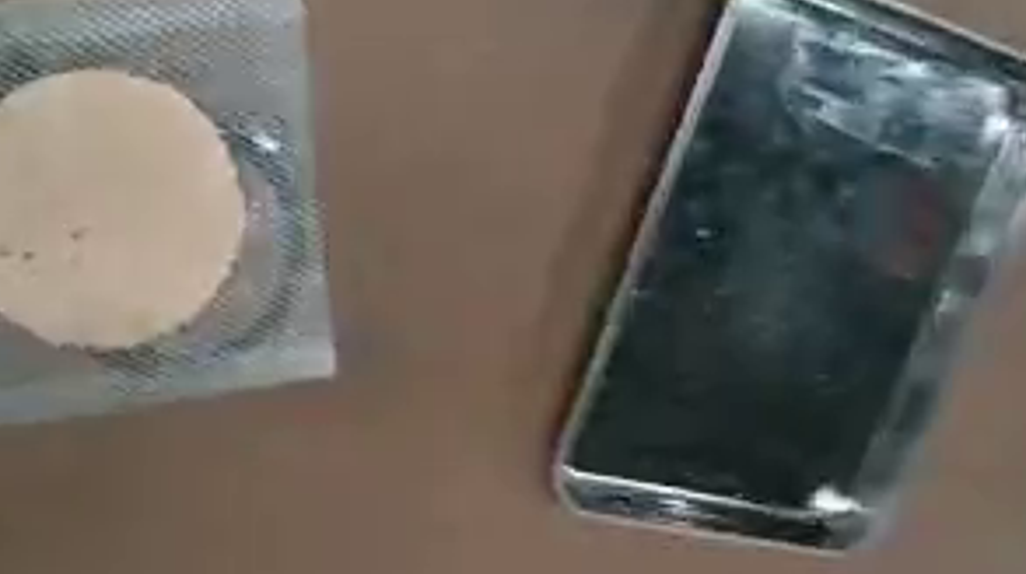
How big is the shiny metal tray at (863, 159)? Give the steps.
Physical size: about 26.5 cm
Edges: (718, 530), (917, 14)
Size in pixels = sqrt((917 - 718)^2 + (530 - 14)^2) = 553 px
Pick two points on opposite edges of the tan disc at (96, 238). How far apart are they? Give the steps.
Physical size: about 8.1 cm
Edges: (96, 71), (96, 348)
Size in pixels = 348 - 71 = 277 px
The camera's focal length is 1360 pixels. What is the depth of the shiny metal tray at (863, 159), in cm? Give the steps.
Depth = focal length * physical size / size in pixels = 1360 * 26.5 / 553 = 65.2 cm
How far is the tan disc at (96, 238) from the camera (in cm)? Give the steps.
Depth = focal length * physical size / size in pixels = 1360 * 8.1 / 277 = 39.8 cm
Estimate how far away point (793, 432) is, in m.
0.686
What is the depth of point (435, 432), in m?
0.609
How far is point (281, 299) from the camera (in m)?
0.424
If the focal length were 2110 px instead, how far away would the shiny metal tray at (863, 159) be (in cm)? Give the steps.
Depth = focal length * physical size / size in pixels = 2110 * 26.5 / 553 = 101.1 cm
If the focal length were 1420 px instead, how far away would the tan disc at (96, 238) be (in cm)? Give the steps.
Depth = focal length * physical size / size in pixels = 1420 * 8.1 / 277 = 41.5 cm
